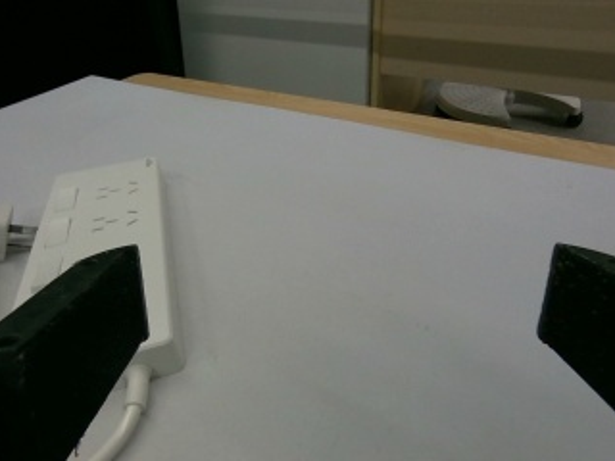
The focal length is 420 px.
**Question:** What distance is the strip at <102, 231> from the camera at? Reply in plain English.
**Answer:** 0.28 meters, roughly.

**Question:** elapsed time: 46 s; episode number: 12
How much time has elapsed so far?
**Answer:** 46 seconds

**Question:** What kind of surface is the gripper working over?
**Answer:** It is over a table with a plain white top and what looks like a wooden edge.

**Question:** What is the depth value of the spot at <452, 194>? Reply in plain English.
**Answer:** Somewhere near 0.34 meters.

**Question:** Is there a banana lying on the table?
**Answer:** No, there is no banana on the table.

**Question:** What's the range from the camera to the spot at <316, 68>? Reply in plain English.
**Answer:** About 1.51 meters.

**Question:** The spot at <239, 50> is further than the spot at <569, 45> by how much? Reply in plain English.
**Answer:** Estimated 0.44 meters.

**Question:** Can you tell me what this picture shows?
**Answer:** Two dark gripper fingers reach over a white tabletop with a white power strip on the left side.

